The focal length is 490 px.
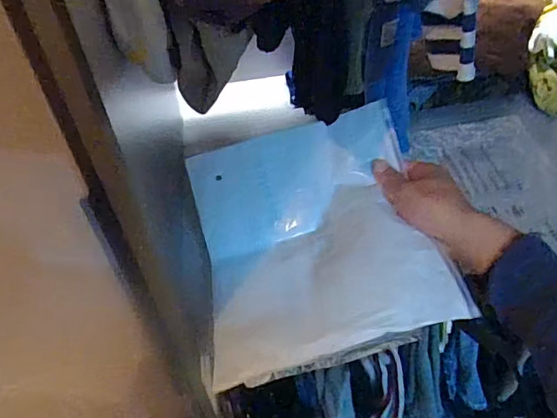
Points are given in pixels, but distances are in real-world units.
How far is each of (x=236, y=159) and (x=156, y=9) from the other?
21.5 centimetres

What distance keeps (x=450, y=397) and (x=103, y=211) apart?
96.0 cm

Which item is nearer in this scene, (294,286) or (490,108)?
(294,286)

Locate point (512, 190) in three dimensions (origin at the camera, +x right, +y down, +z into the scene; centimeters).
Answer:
(31.9, -2.5, 67.3)

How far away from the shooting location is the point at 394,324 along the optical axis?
0.429m

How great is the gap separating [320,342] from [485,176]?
1.282 feet

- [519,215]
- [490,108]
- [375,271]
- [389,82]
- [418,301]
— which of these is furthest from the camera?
[490,108]

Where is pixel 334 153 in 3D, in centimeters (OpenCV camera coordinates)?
(6.6, -6.5, 58.4)

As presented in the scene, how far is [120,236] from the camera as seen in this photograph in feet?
1.214

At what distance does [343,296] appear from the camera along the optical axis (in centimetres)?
47.2

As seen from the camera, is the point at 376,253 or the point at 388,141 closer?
the point at 376,253

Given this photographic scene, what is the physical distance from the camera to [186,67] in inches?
19.12

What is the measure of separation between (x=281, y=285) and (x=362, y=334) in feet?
0.352

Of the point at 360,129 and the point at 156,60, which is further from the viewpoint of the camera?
the point at 360,129

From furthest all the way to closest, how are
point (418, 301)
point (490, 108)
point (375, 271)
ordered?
point (490, 108)
point (375, 271)
point (418, 301)

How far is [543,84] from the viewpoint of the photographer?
2.706ft

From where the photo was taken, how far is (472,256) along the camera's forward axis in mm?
444

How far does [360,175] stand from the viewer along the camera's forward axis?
56.6 cm

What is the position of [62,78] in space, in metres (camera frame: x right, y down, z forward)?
(-0.127, -0.076, 0.289)

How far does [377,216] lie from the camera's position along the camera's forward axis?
0.526m

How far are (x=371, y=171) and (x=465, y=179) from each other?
8.10 inches

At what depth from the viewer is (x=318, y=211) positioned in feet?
1.862

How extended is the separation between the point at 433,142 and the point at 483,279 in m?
0.362
